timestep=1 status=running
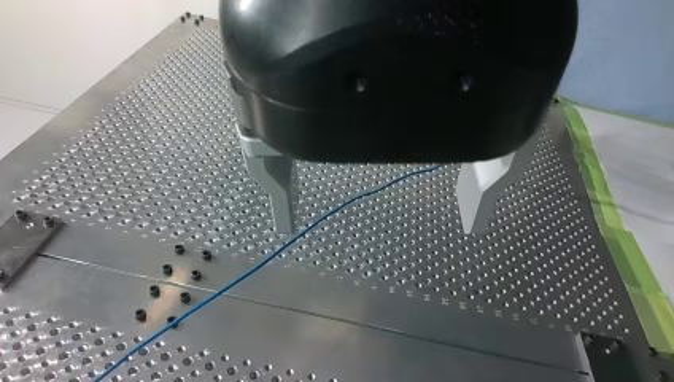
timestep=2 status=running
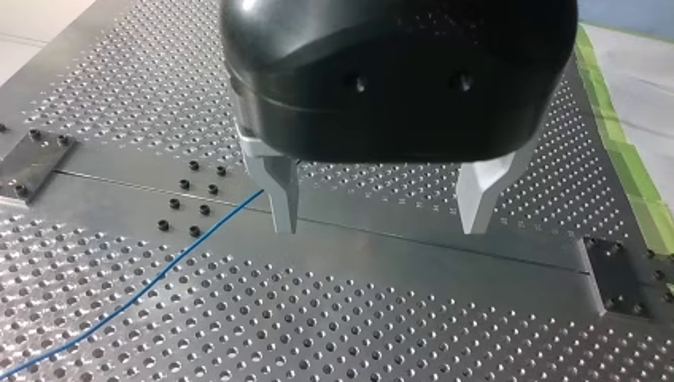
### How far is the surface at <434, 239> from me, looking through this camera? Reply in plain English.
Seen from the camera, the surface at <434, 239> lies at a depth of 52.0 cm.

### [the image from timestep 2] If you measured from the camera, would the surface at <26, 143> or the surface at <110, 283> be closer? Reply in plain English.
For the surface at <26, 143> versus the surface at <110, 283>, closer to the camera is the surface at <110, 283>.

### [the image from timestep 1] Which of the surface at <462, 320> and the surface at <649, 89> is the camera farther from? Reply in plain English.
Of the surface at <462, 320> and the surface at <649, 89>, the more distant from the viewpoint is the surface at <649, 89>.

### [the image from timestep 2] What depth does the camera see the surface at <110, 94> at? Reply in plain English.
Looking through the camera, the surface at <110, 94> is about 59.6 cm away.

